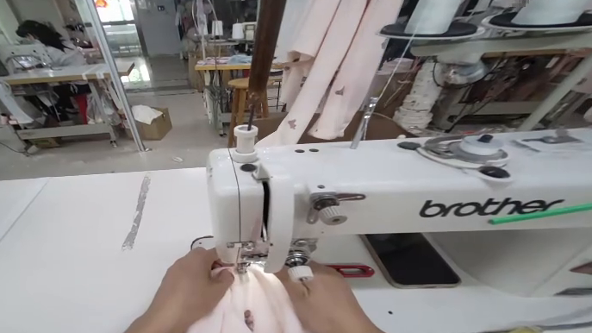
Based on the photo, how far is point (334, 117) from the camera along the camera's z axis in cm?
93.2

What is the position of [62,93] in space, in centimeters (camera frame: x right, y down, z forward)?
(-240.0, -105.2, 237.7)

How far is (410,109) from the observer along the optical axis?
267.6 cm

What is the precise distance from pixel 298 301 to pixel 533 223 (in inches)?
7.62

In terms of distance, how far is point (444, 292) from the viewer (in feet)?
1.123

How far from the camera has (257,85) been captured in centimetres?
16.0

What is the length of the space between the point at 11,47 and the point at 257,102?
249.4 centimetres

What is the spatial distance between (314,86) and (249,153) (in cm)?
75.3

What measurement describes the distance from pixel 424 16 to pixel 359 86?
47.5 cm

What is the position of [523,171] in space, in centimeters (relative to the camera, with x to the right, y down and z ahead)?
(13.8, 0.7, 22.3)

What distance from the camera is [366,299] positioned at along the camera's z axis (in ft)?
1.049

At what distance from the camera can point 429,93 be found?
2.656m

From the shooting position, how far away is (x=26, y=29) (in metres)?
1.659

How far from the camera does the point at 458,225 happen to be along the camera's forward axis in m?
0.227

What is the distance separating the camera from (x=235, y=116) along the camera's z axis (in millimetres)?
1918

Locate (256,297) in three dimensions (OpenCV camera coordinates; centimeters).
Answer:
(-4.3, 19.4, 28.3)
